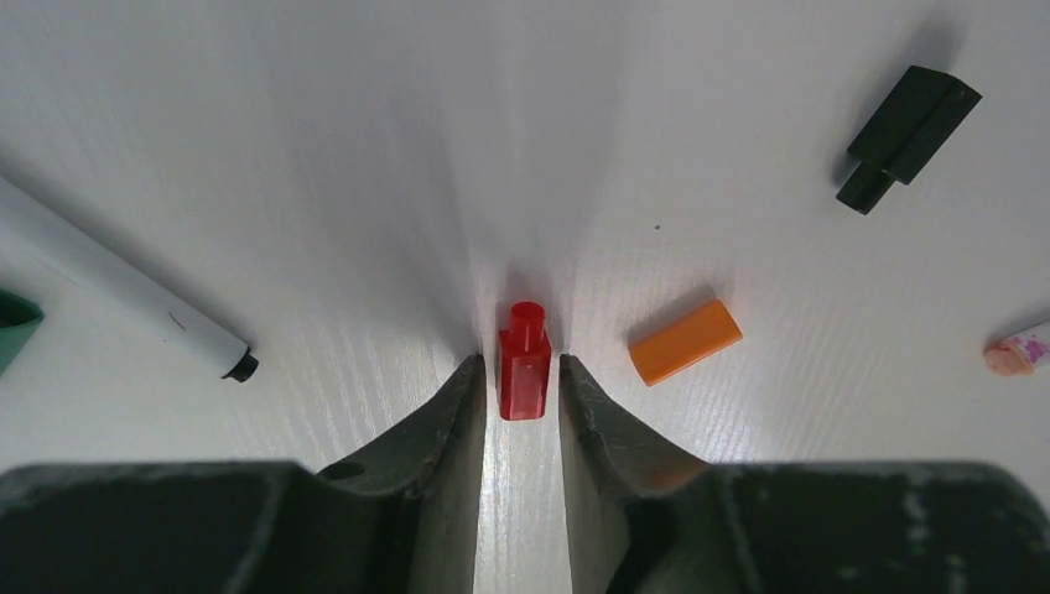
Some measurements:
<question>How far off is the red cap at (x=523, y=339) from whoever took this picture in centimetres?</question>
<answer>13.6 cm.</answer>
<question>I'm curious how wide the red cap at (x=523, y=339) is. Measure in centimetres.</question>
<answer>1.3 cm.</answer>
